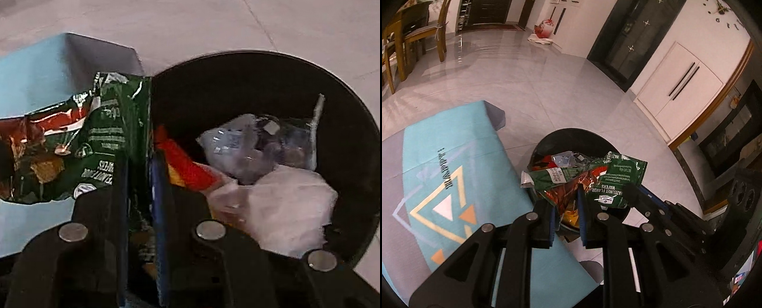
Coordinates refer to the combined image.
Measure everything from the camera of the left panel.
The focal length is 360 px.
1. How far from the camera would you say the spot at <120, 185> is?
10.3 centimeters
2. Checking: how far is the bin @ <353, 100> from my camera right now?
25.0 centimeters
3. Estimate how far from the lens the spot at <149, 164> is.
12.5 centimeters
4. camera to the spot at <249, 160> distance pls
32.9 centimeters
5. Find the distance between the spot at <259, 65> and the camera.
29.8 centimeters
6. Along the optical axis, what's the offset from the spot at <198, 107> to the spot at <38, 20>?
74.6 centimeters
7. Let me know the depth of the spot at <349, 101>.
25.3 centimeters
